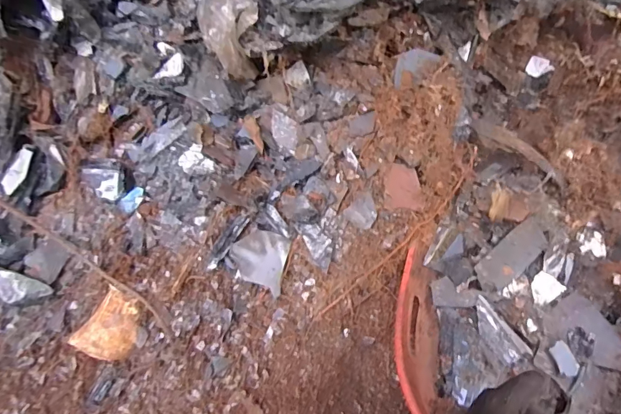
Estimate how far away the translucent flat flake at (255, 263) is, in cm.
62.5
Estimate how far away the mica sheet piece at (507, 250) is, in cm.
64.6
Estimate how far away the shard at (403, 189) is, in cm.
63.7
